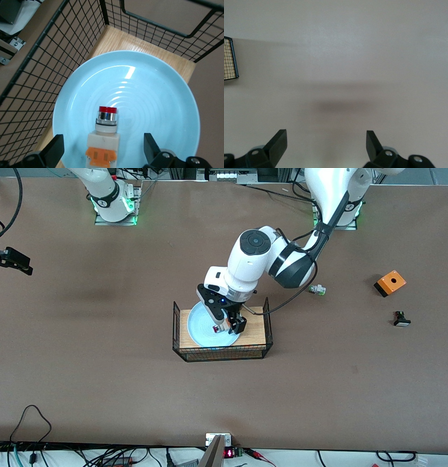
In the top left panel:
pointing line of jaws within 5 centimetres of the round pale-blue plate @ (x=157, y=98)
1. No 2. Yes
1.
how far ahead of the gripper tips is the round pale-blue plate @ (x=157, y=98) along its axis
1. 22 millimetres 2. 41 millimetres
1.
